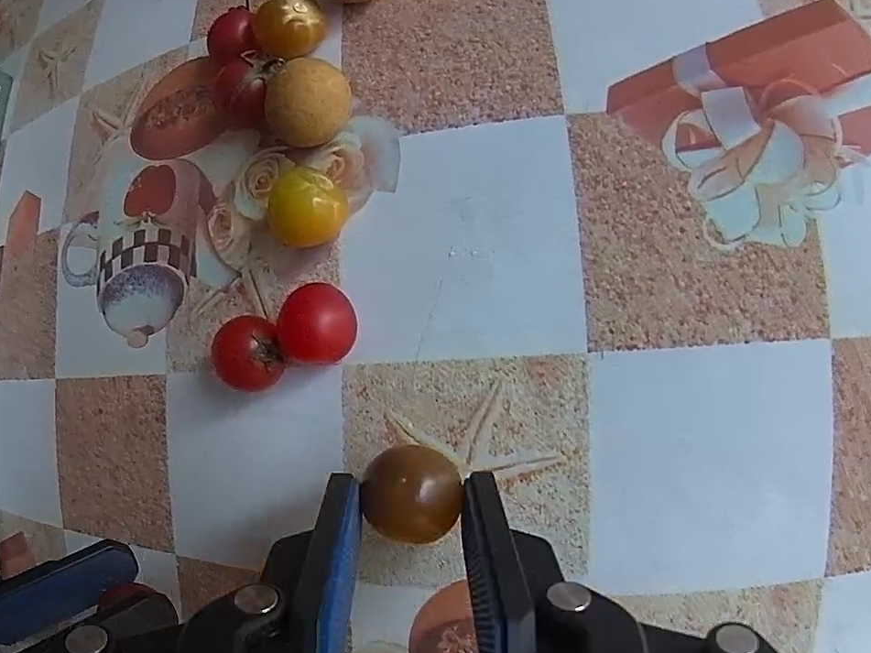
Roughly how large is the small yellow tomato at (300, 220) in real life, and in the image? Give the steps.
Real size ≈ 2.1 cm
Opposite edges: (288, 245), (323, 175)
Apparent size = √((323 − 288)² + (245 − 175)²) = 78 px
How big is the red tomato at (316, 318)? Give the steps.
Real size ≈ 2.1 cm
Opposite edges: (312, 363), (321, 282)
Apparent size = √((321 − 312)² + (363 − 282)²) = 81 px
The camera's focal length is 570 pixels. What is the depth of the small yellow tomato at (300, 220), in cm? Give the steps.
Distance = focal length × real size / apparent size = 570 × 2.1 / 78 = 15.3 cm
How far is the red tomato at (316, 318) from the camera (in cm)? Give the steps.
Distance = focal length × real size / apparent size = 570 × 2.1 / 81 = 14.8 cm
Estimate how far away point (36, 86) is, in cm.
22.1
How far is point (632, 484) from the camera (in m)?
0.13
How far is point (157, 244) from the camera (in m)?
0.18
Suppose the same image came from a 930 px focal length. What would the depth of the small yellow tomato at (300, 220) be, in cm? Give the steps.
Distance = focal length × real size / apparent size = 930 × 2.1 / 78 = 25.0 cm
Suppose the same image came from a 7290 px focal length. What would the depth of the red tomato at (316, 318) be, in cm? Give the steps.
Distance = focal length × real size / apparent size = 7290 × 2.1 / 81 = 189.0 cm
